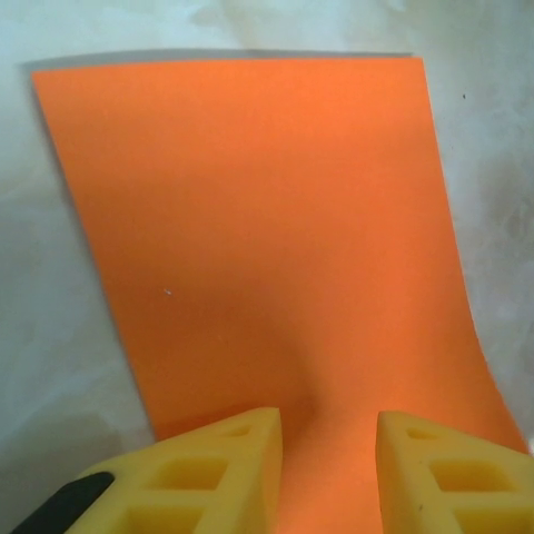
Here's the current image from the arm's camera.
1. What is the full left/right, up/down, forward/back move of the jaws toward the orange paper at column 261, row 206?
left by 1.5 cm, up by 4.3 cm, forward by 2.2 cm
